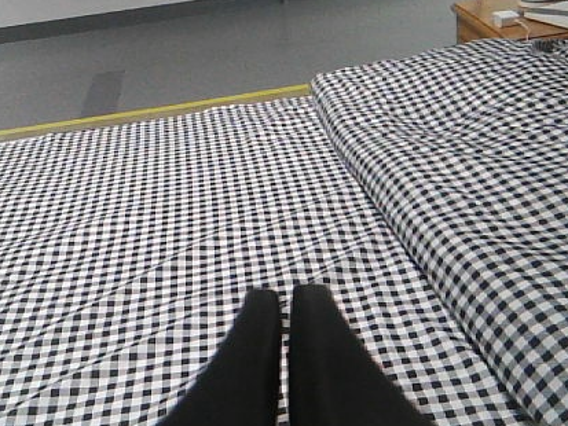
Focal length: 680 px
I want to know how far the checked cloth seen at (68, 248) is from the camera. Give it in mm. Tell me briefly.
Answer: Looks like 1063 millimetres.
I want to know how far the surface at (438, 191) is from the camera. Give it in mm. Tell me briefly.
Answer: Looks like 936 millimetres.
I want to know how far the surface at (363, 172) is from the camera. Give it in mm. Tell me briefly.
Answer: Looks like 1097 millimetres.
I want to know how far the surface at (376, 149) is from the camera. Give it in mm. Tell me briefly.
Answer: Looks like 1105 millimetres.
